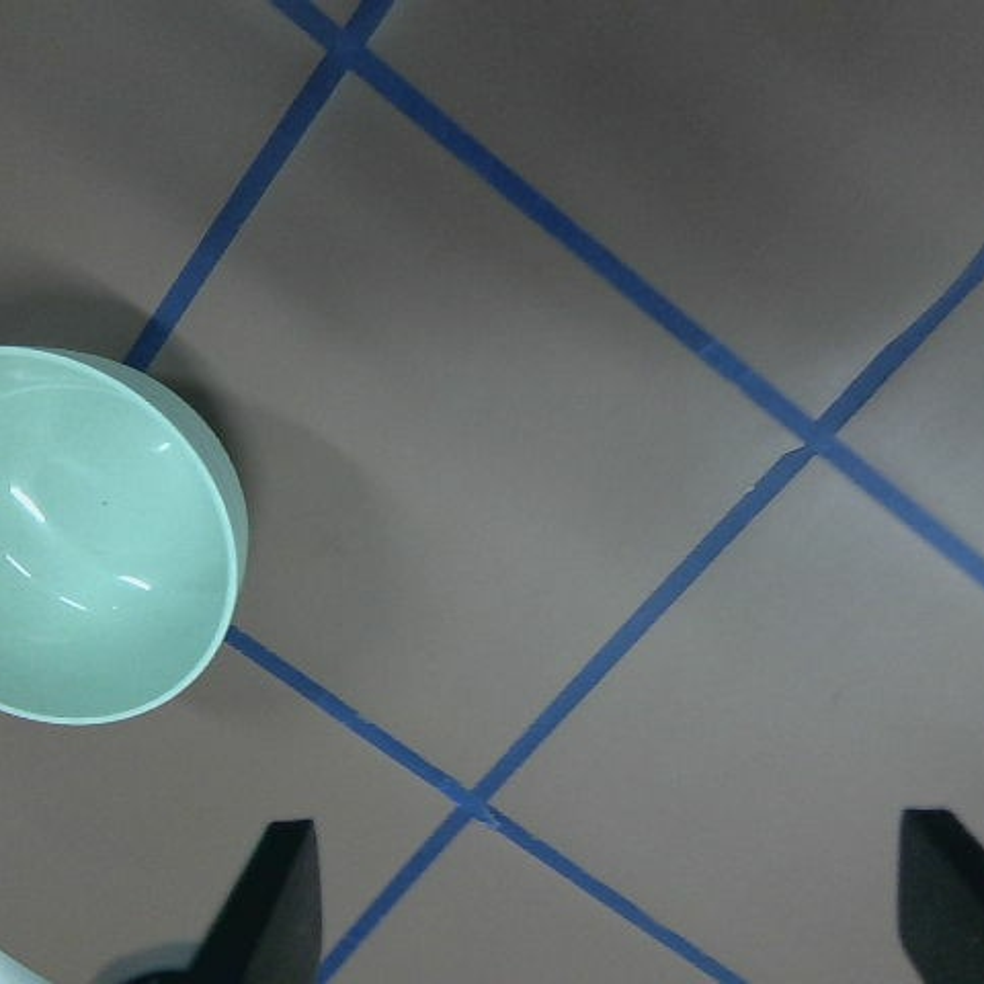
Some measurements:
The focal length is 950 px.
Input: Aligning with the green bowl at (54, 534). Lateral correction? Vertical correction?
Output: 21.7 centimeters left; 1.3 centimeters up
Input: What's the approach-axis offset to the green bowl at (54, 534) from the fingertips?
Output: 24.8 centimeters
